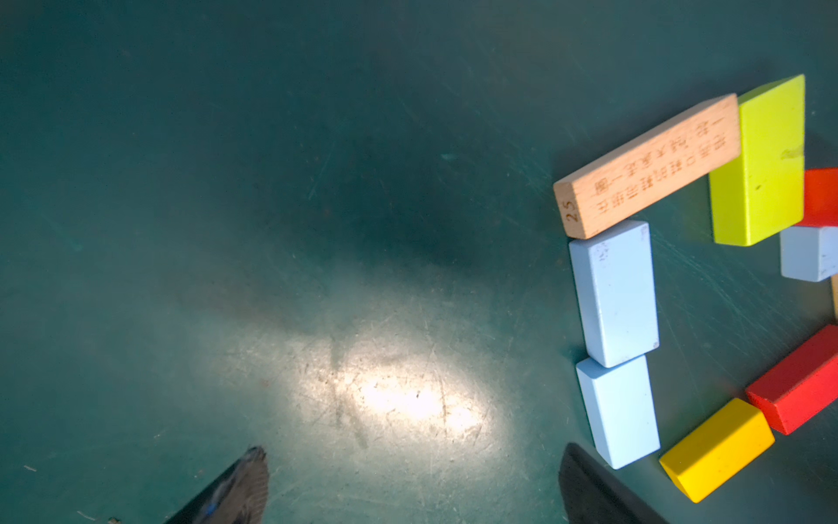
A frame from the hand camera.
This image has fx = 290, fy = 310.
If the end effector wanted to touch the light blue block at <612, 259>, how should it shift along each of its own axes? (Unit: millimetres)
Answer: right: 86, up: 35 and forward: 54
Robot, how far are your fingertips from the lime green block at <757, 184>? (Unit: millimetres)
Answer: 176
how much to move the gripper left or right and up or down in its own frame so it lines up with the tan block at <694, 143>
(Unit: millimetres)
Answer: right: 114 and up: 78
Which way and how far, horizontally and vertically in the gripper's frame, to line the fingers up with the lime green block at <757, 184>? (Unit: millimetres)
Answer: right: 149 and up: 62
